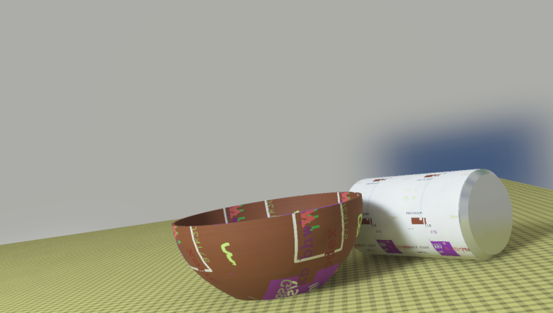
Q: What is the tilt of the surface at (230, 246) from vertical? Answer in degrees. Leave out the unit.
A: 11
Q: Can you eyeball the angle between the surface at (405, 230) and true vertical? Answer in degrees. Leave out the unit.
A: 10
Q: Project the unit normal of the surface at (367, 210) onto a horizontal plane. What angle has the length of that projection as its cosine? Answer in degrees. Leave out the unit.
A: 18
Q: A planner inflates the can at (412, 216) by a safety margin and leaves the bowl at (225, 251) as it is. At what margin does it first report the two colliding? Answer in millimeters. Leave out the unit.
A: 9
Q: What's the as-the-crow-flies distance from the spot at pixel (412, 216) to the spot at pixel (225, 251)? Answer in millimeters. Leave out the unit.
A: 147
